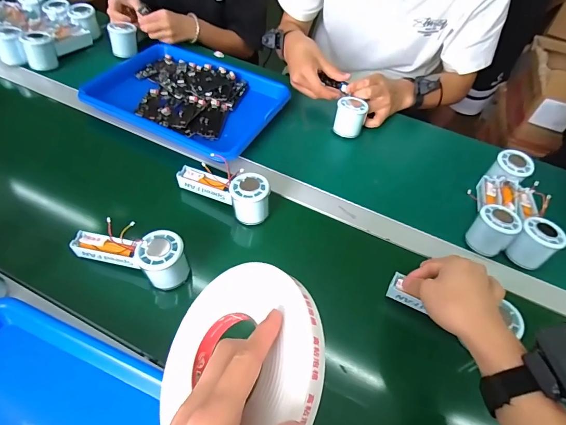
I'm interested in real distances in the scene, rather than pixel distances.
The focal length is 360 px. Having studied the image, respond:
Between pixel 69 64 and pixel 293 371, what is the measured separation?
0.85 metres

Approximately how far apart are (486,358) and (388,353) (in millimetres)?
204

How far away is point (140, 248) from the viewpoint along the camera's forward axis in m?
0.44

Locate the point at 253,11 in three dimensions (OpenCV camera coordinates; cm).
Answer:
(-8.1, -54.0, 97.0)

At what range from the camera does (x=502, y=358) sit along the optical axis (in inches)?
12.70

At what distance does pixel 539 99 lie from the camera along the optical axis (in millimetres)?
996

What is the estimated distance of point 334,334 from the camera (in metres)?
0.67

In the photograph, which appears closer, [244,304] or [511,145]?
[244,304]

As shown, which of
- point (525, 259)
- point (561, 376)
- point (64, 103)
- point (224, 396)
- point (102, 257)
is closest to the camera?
point (224, 396)

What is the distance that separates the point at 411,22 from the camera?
821 millimetres

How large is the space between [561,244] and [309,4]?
72.6 centimetres

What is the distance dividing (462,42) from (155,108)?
2.242 feet

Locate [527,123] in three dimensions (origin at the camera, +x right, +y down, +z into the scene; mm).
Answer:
(694, -254, 1036)

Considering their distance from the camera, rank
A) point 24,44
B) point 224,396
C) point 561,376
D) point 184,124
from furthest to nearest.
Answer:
point 24,44 > point 184,124 > point 561,376 > point 224,396

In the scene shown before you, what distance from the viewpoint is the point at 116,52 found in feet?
2.65

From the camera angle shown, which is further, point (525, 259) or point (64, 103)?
point (64, 103)

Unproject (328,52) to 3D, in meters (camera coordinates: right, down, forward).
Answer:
(0.121, -0.426, 0.968)

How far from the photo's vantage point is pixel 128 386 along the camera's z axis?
553 millimetres

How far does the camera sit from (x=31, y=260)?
1321 millimetres

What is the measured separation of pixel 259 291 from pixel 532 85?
3.749 ft

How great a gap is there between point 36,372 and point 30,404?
40 mm

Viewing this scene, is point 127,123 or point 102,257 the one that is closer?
point 102,257

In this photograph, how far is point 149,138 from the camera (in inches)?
24.66
